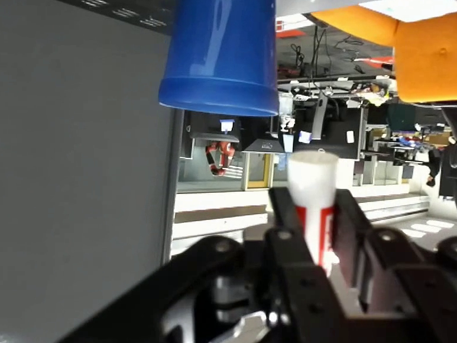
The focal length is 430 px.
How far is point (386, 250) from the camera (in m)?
0.12
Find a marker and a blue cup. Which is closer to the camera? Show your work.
Marker: pixel (312, 165), depth ≈ 15.4 cm
Blue cup: pixel (220, 75), depth ≈ 27.4 cm
Compare the depths: 15.4 < 27.4
Closer: marker
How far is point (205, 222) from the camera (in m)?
5.34
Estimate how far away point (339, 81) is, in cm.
334.1
